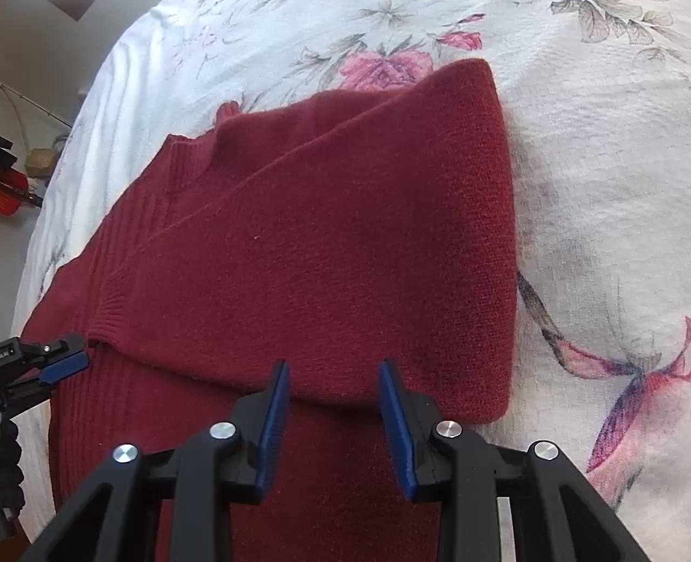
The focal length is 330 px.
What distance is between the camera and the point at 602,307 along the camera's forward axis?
0.352ft

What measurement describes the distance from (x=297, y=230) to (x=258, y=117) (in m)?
0.10

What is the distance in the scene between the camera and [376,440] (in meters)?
0.13

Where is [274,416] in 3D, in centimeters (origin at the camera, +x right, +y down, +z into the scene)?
(-2.0, 3.9, 8.8)

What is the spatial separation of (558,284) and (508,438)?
0.07 meters

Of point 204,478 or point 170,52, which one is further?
point 170,52

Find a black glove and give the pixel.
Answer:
(6, 477)

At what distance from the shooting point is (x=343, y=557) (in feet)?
0.38

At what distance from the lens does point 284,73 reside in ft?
0.91

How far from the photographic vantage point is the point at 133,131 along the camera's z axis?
0.43 metres

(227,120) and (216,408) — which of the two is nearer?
(216,408)

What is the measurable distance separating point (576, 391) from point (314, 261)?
14.4 centimetres

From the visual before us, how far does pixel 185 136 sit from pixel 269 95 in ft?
0.42

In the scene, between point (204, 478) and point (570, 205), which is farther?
point (570, 205)

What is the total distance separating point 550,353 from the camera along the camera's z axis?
117mm

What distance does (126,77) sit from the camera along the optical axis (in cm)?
56.3

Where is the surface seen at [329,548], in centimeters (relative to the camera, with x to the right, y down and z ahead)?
(-0.6, 12.9, 12.2)

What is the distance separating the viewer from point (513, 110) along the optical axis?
0.15m
